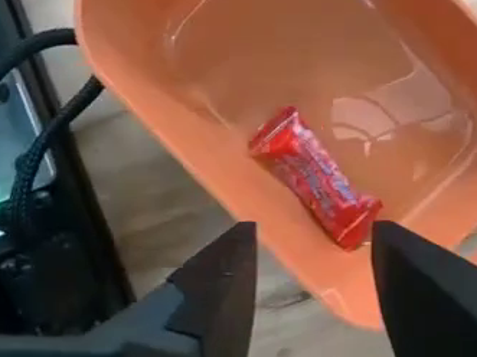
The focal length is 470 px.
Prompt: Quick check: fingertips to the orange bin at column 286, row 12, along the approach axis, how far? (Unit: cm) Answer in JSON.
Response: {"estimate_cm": 11.2}

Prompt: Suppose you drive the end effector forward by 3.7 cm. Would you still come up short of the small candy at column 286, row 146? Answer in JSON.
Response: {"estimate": true}

